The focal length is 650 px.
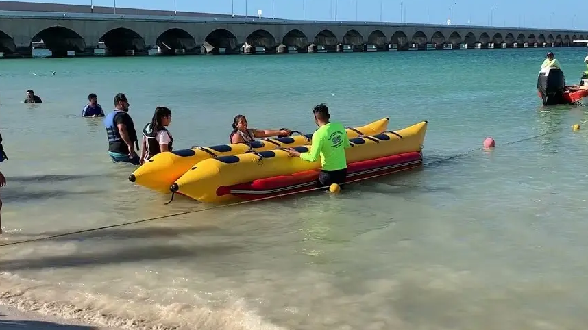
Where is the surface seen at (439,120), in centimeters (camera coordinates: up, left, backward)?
(112, -363, -1618)

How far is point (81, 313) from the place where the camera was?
437cm

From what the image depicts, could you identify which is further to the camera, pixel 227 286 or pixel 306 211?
pixel 306 211

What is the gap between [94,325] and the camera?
165 inches

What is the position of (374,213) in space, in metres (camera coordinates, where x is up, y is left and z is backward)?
(-0.53, -0.88, -7.12)

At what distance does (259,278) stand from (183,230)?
156 centimetres

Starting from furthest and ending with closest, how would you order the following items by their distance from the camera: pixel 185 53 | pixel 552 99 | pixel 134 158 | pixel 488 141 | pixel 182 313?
1. pixel 185 53
2. pixel 552 99
3. pixel 488 141
4. pixel 134 158
5. pixel 182 313

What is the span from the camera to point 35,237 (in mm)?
6078

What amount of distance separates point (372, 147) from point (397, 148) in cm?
59

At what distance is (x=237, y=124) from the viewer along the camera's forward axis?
29.5 ft

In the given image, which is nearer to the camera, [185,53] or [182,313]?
[182,313]

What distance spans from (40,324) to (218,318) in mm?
1143

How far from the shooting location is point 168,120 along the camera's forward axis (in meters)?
7.89

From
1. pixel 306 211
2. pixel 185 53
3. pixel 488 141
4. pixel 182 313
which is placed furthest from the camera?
pixel 185 53

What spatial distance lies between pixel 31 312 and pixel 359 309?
2240 millimetres

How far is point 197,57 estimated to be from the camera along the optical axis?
65.1 m

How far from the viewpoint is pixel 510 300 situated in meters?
4.83

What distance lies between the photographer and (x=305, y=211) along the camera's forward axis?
7.15 m

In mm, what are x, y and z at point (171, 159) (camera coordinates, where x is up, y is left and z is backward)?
(67, 1406, -7403)

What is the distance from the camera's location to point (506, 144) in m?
12.1

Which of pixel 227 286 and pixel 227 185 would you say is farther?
pixel 227 185

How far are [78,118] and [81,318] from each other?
1228cm

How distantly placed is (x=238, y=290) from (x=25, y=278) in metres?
1.66
